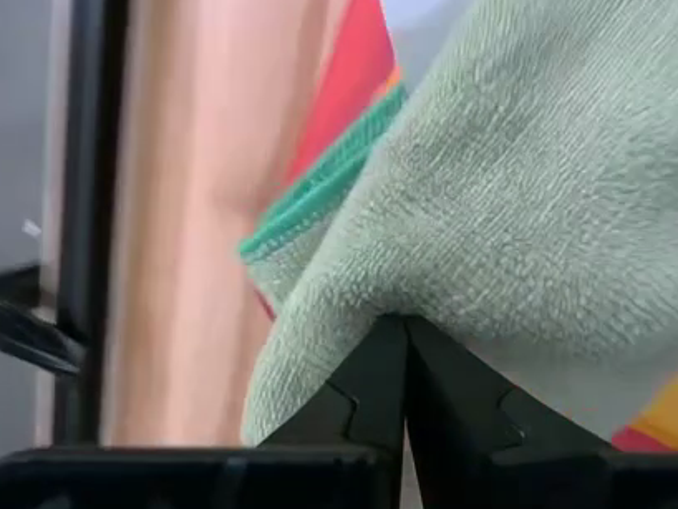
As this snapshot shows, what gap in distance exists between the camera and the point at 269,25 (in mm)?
236

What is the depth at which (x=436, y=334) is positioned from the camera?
0.093 meters

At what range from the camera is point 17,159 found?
67.68 inches

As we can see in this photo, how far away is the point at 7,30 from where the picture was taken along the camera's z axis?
163.5cm

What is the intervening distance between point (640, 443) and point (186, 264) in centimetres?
21.4

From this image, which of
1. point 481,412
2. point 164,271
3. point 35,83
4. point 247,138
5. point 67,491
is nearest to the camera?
point 67,491

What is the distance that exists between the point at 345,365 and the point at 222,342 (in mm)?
204

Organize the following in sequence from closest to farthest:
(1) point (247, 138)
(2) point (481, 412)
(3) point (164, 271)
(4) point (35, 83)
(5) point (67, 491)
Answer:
1. (5) point (67, 491)
2. (2) point (481, 412)
3. (1) point (247, 138)
4. (3) point (164, 271)
5. (4) point (35, 83)

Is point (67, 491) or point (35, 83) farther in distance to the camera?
point (35, 83)

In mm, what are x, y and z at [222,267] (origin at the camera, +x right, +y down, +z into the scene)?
(-56, 6, 265)

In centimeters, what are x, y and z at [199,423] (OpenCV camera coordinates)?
(-7.3, 8.9, 28.7)

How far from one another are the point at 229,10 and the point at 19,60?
1736 mm

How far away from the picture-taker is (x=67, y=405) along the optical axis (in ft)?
0.995

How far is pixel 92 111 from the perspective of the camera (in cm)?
26.5

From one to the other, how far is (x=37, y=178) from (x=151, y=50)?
5.490ft

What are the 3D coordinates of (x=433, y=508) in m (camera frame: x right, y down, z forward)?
(0.014, 0.038, 0.080)

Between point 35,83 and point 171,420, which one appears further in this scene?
point 35,83

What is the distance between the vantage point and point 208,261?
0.879ft

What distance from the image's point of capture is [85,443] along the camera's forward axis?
304 millimetres

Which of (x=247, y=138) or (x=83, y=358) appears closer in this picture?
(x=247, y=138)

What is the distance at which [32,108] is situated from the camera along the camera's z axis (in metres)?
1.658

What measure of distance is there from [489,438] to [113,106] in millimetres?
261

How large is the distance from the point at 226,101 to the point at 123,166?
0.067 meters
